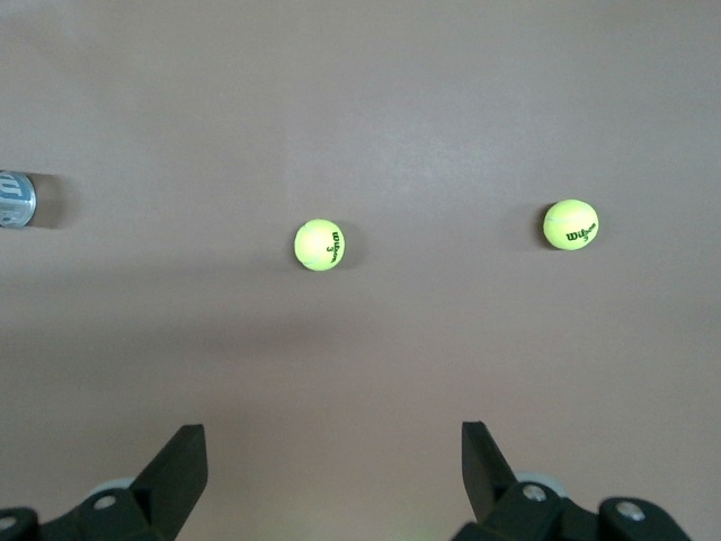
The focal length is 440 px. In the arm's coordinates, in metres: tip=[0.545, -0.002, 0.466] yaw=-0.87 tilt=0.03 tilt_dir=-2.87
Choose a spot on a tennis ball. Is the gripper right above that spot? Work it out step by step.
Tennis ball: pixel (319, 239)
Going straight down, the gripper lands at: (356, 267)
Error right in the image ≈ -0.046 m
Error up in the image ≈ 0.045 m
Image right, in the arm's axes = (cos(yaw), sin(yaw)) = (cos(-0.87), sin(-0.87)) = (0.645, -0.764)
Image up, in the arm's axes = (-sin(yaw), cos(yaw)) = (0.764, 0.645)
Move = error right · image right + error up · image up = -0.046 · (0.645, -0.764) + 0.045 · (0.764, 0.645) = (0.005, 0.064) m
New position = tip + move = (0.545, -0.002) + (0.005, 0.064) = (0.550, 0.062) m
Distance to move = √(0.005² + 0.064²) = 0.064 m
Lined up (within 0.02 m)? 0.064 ≥ 0.02, so no
